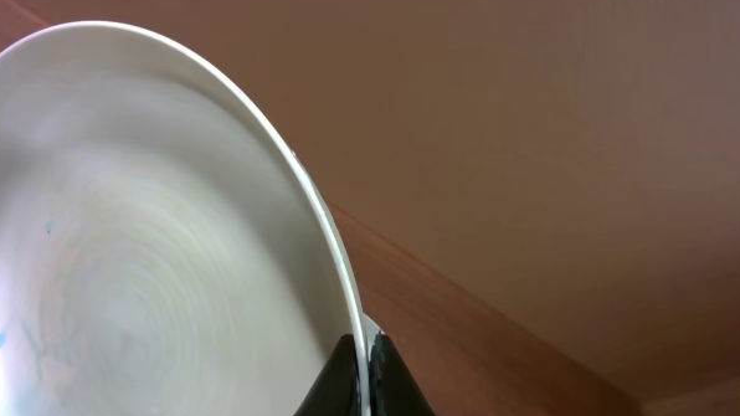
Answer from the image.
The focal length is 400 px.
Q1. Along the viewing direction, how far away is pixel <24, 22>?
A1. 396 millimeters

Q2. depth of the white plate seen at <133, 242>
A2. 121 millimeters

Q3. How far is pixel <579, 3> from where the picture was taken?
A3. 357 millimeters

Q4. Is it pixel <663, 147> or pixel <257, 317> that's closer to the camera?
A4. pixel <257, 317>

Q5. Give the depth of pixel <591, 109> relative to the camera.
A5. 418 millimeters

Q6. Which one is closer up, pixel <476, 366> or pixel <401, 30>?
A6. pixel <401, 30>

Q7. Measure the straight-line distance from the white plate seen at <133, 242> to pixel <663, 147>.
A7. 509 millimeters

